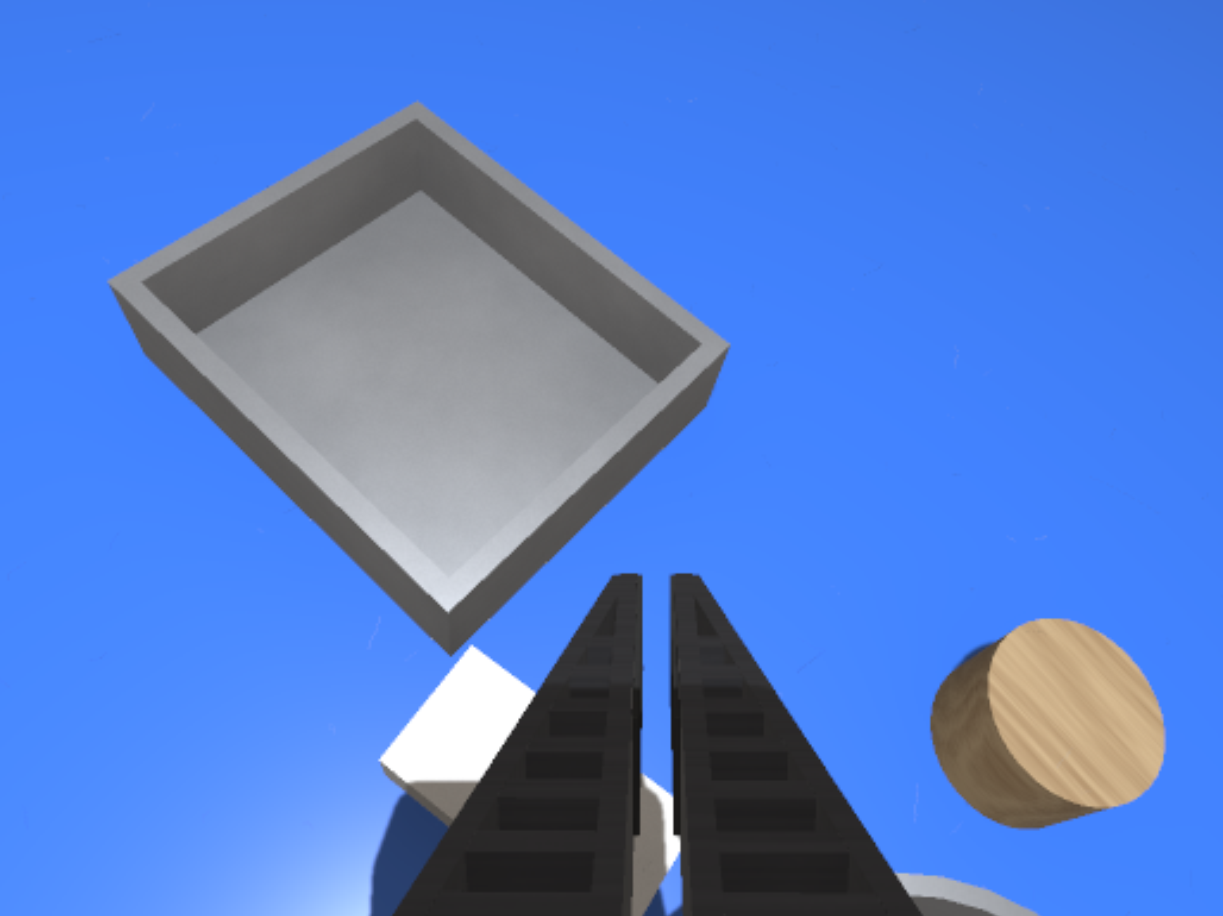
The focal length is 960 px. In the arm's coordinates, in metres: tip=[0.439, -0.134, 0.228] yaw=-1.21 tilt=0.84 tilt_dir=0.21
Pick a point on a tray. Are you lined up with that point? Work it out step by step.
Tray: pixel (424, 362)
Where the gripper would land if it went straight down: (571, 792)
Error right in the image: about -0.053 m
Error up in the image: about 0.132 m
Image right, in the arm's axes = (cos(yaw), sin(yaw)) = (cos(-1.21), sin(-1.21)) = (0.353, -0.936)
Image up, in the arm's axes = (-sin(yaw), cos(yaw)) = (0.936, 0.353)
Move = error right * image right + error up * image up = -0.053 * (0.353, -0.936) + 0.132 * (0.936, 0.353) = (0.105, 0.096) m
Goal = tip + move = (0.439, -0.134) + (0.105, 0.096) = (0.544, -0.038) m
Distance to move = sqrt(0.105^2 + 0.096^2) = 0.142 m
Lined up (within 0.02 m)? 0.142 >= 0.02, so no
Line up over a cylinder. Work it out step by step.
Cylinder: pixel (1048, 726)
Where the gripper would land if it went straight down: (571, 792)
Error right in the image: about 0.119 m
Error up in the image: about 0.016 m
Image right, in the arm's axes = (cos(yaw), sin(yaw)) = (cos(-1.21), sin(-1.21)) = (0.353, -0.936)
Image up, in the arm's axes = (-sin(yaw), cos(yaw)) = (0.936, 0.353)
Move = error right * image right + error up * image up = 0.119 * (0.353, -0.936) + 0.016 * (0.936, 0.353) = (0.057, -0.106) m
Goal = tip + move = (0.439, -0.134) + (0.057, -0.106) = (0.496, -0.240) m
Distance to move = sqrt(0.057^2 + (-0.106)^2) = 0.120 m
Lined up before moving (within 0.02 m)? 0.120 >= 0.02, so no
